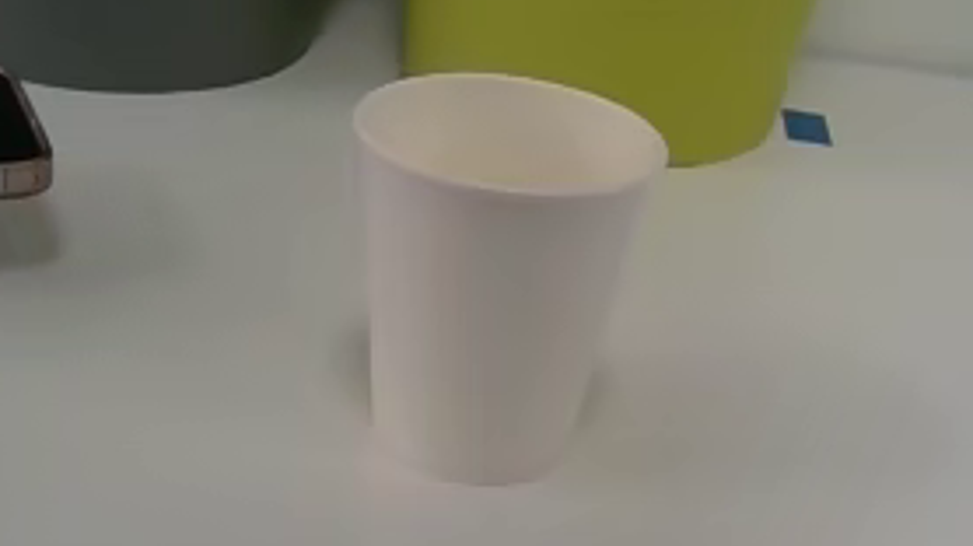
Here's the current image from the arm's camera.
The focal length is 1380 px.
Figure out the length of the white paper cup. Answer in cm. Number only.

9.9

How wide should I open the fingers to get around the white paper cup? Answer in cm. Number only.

5.9

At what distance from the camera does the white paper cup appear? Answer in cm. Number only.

29.5

